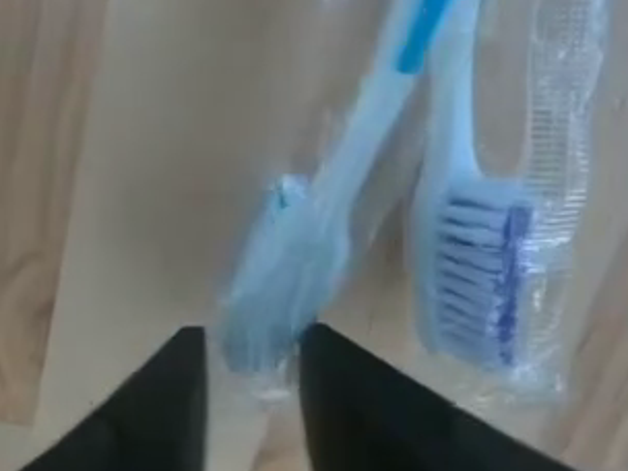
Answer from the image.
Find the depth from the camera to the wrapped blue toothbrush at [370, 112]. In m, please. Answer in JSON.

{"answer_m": 0.104}

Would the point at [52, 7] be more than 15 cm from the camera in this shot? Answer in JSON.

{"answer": false}

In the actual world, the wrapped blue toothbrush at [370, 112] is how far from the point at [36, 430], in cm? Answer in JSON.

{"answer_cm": 8.5}

